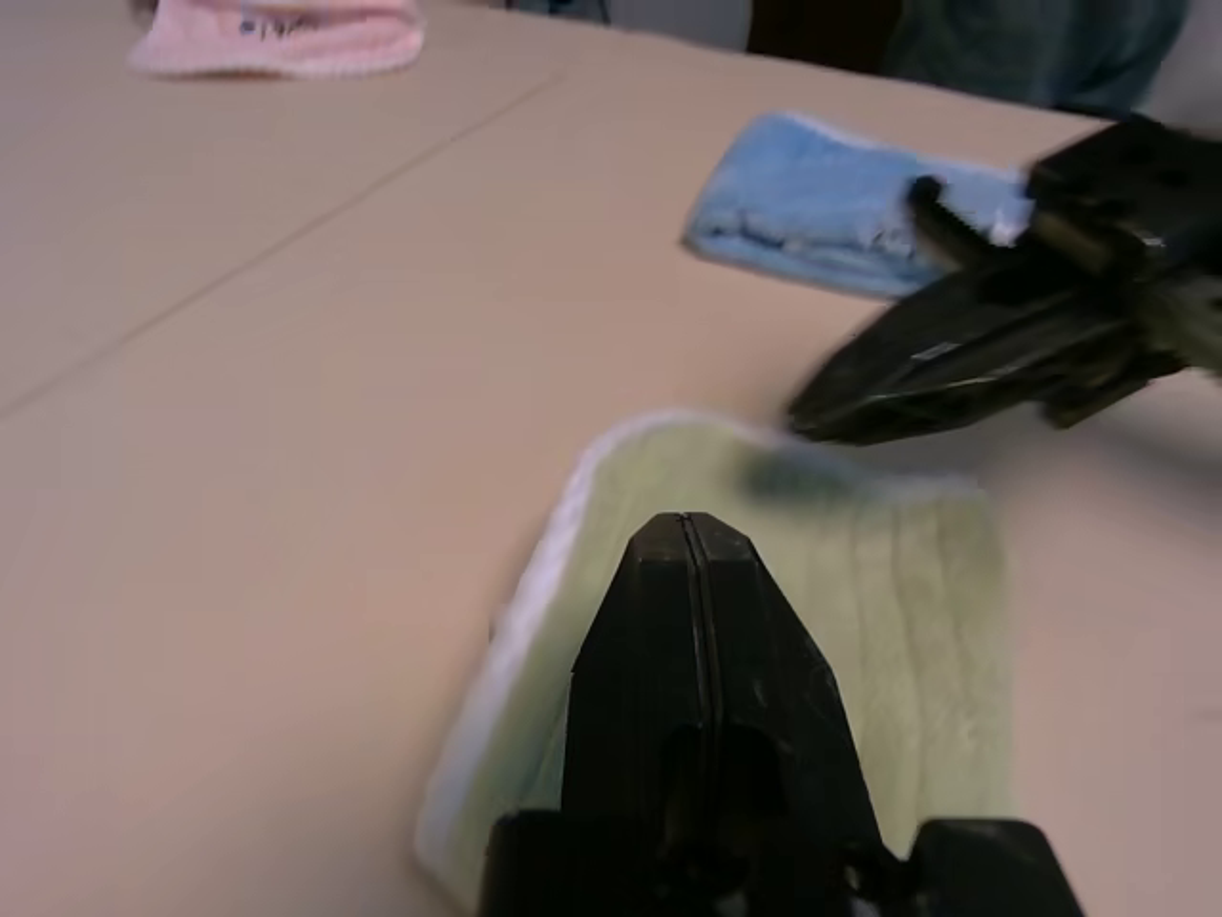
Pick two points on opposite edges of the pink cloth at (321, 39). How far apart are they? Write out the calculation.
Real span: about 21.0 cm
Edges: (144, 39), (422, 39)
Span in pixels = 422 - 144 = 278 px
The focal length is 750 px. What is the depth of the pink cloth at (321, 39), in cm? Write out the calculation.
Depth = focal length * real span / span in pixels = 750 * 21.0 / 278 = 56.7 cm
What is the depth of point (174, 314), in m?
0.34
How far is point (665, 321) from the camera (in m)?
0.35
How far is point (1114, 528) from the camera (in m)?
0.27
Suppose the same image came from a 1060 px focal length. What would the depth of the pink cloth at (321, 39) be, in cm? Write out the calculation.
Depth = focal length * real span / span in pixels = 1060 * 21.0 / 278 = 80.1 cm
